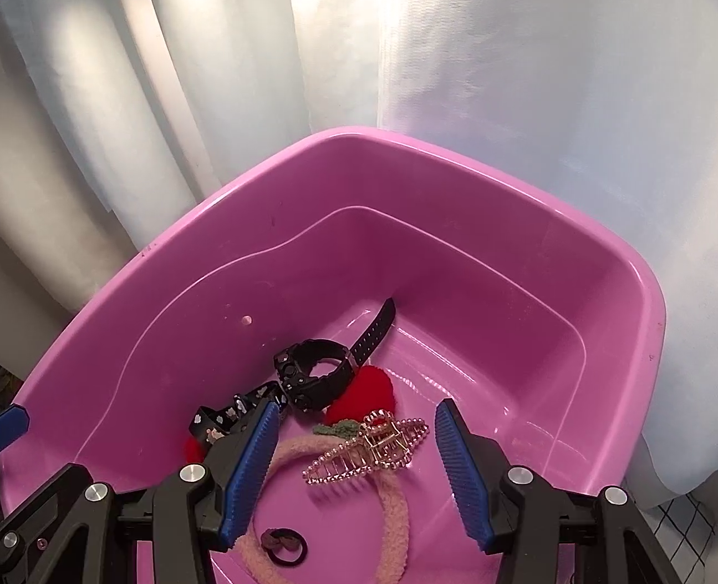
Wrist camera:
point <289, 78> distance from lens: 35.7 centimeters.
straight-line distance point <188, 303> to point <306, 504>: 18.8 centimeters.
point <581, 258> or point <188, 303> farther away: Point <188, 303>.
measured depth of point <306, 504>: 24.4 centimeters.
point <169, 267> camera distance: 19.0 centimeters.
